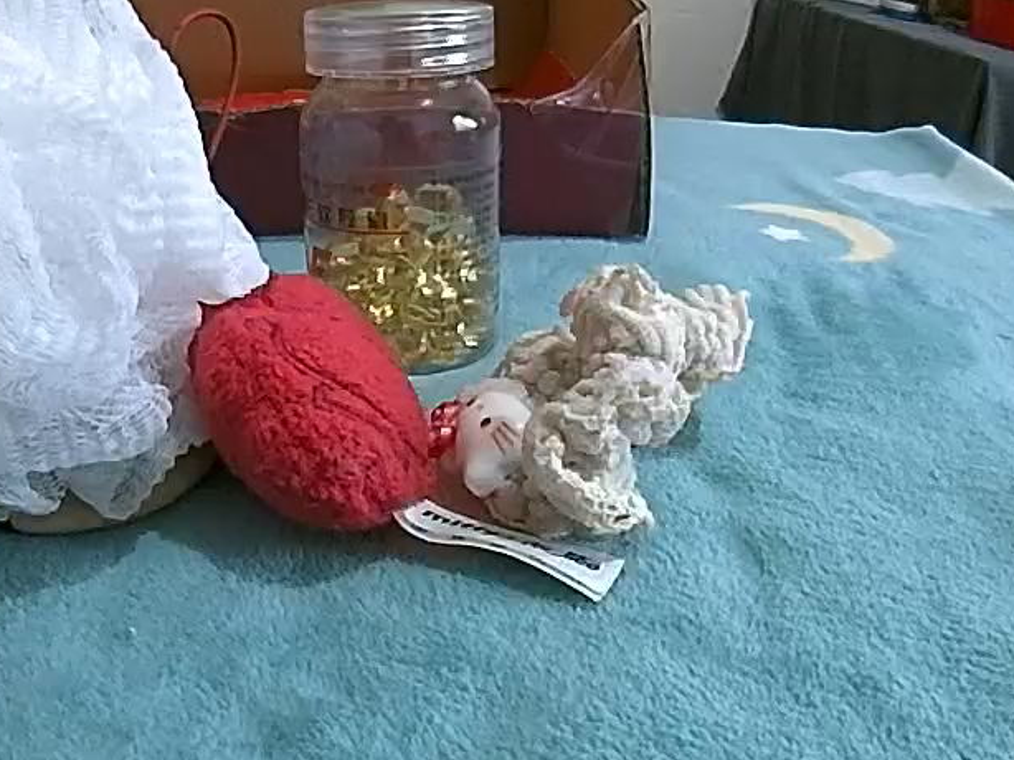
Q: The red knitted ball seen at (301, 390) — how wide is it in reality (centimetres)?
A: 3.0 centimetres
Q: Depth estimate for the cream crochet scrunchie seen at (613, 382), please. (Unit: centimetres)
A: 15.4 centimetres
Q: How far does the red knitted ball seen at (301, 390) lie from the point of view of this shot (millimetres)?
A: 147 millimetres
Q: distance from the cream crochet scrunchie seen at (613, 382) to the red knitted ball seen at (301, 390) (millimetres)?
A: 47 millimetres
